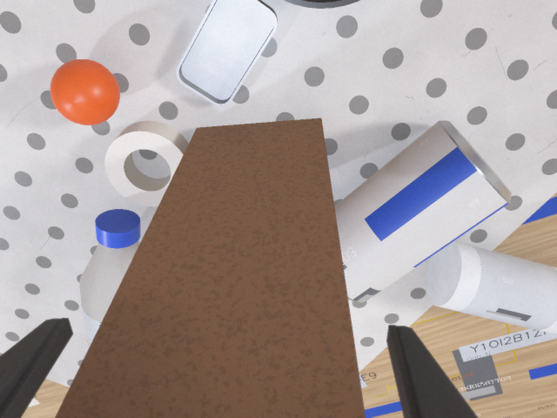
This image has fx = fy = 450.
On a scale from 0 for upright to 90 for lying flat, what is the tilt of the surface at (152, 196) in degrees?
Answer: 90
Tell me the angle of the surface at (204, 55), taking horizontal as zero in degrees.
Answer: 0
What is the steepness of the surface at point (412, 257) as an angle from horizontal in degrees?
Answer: 18
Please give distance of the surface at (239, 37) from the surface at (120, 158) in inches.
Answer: 4
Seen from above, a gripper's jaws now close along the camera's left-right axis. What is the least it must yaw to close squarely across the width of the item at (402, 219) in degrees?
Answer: 41
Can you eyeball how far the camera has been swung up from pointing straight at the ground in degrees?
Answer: 32
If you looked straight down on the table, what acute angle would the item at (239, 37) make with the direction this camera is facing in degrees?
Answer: 31
